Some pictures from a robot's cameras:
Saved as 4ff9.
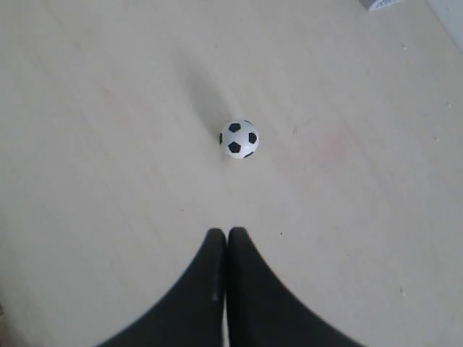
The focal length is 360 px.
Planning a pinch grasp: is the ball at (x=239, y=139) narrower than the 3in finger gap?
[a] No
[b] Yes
b
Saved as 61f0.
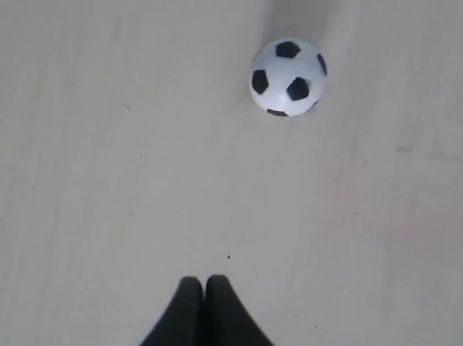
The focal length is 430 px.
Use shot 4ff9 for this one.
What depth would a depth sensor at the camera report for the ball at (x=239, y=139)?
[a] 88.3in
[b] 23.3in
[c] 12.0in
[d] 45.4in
c
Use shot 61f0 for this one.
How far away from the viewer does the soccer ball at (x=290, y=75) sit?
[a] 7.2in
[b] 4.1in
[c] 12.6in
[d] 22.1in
a
